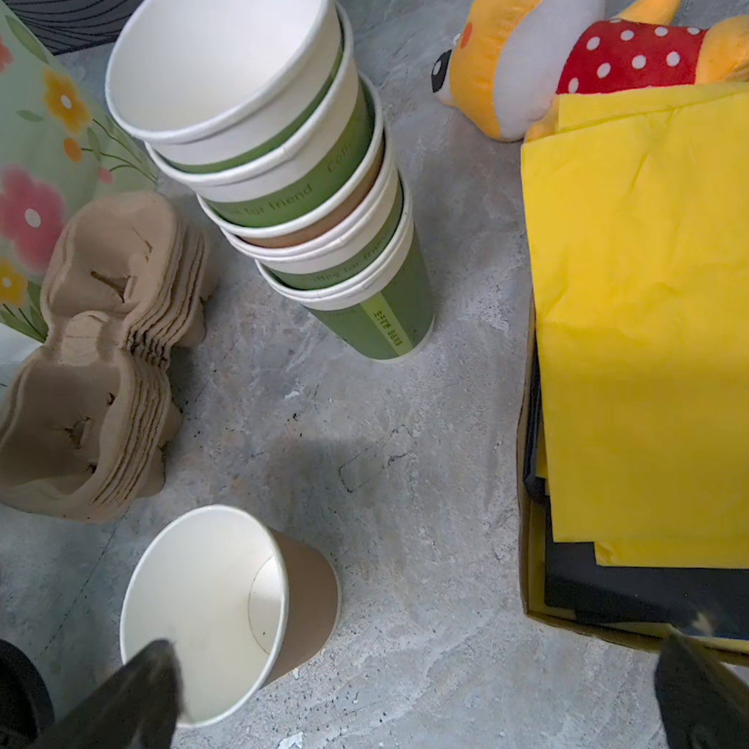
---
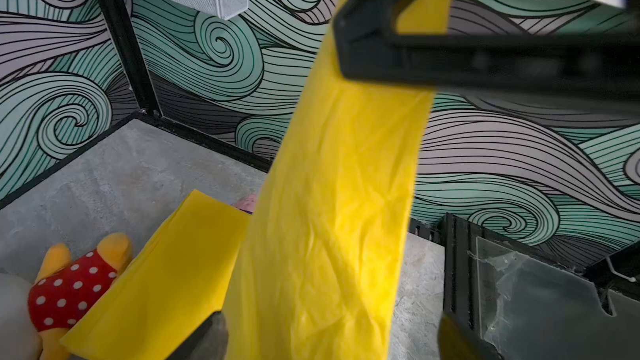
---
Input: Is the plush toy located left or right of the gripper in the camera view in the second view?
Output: left
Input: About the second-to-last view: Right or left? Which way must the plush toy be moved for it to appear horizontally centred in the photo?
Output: left
